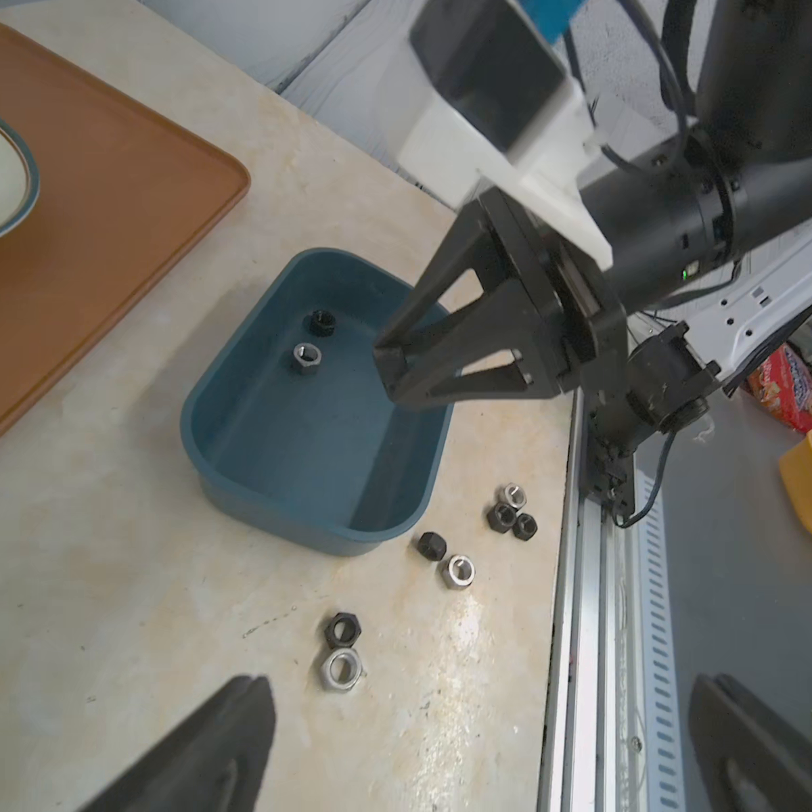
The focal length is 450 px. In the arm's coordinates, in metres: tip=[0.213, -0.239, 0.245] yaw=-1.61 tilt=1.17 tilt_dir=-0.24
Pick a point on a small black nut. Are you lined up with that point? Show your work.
Small black nut: at (432, 548)
Going straight down, the gripper lands at: (291, 761)
Error right in the picture: about 0.075 m
Error up in the picture: about 0.130 m
Picture right, in the arm's axes = (cos(yaw), sin(yaw)) = (cos(-1.61), sin(-1.61)) = (-0.039, -0.999)
Picture up, in the arm's axes = (-sin(yaw), cos(yaw)) = (0.999, -0.039)
Move = error right * picture right + error up * picture up = 0.075 * (-0.039, -0.999) + 0.130 * (0.999, -0.039) = (0.127, -0.080) m
New position = tip + move = (0.213, -0.239) + (0.127, -0.080) = (0.340, -0.319) m
Length of the move = sqrt(0.127^2 + (-0.080)^2) = 0.150 m
Lined up (within 0.02 m)? 0.150 >= 0.02, so no
